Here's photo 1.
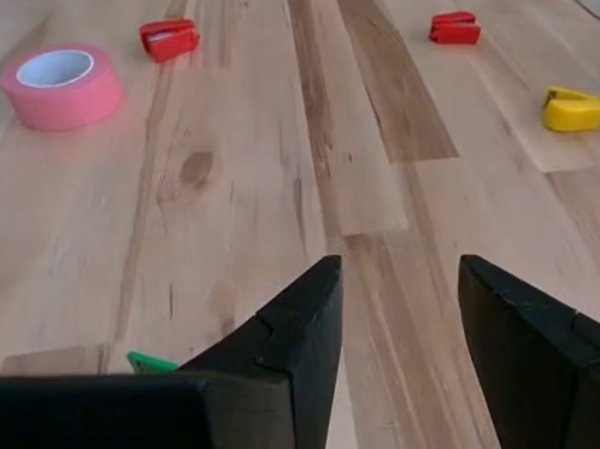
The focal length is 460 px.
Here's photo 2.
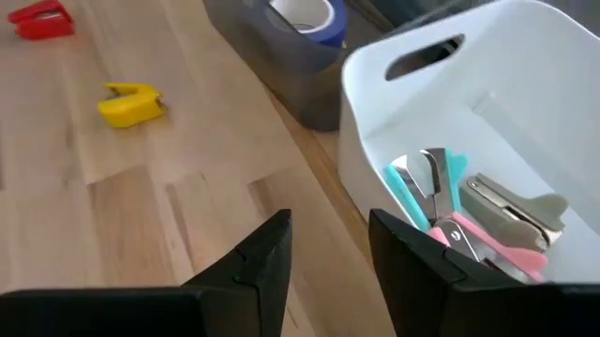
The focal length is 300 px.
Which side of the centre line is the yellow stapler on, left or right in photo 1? Right
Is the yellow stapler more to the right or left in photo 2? Left
